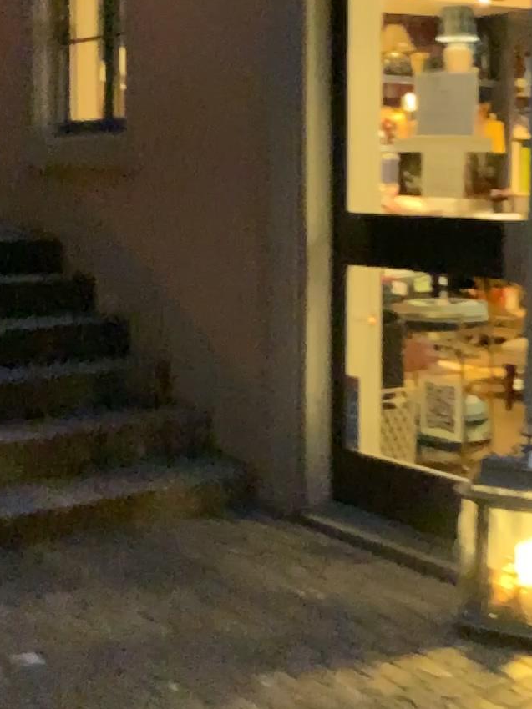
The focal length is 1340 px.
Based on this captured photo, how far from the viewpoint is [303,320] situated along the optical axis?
486 cm

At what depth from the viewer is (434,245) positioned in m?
4.47

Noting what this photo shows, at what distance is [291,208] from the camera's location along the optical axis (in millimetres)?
4814

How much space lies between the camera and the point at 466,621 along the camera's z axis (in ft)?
12.6

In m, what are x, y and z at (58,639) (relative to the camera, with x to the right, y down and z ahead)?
(-0.56, 0.77, 3.75)

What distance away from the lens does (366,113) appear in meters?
4.61

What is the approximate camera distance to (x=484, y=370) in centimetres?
436

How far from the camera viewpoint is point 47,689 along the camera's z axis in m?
3.40

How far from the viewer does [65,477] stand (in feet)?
16.2

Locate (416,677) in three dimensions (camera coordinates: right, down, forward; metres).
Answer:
(0.38, 0.81, 3.44)

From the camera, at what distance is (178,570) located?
4.33 metres
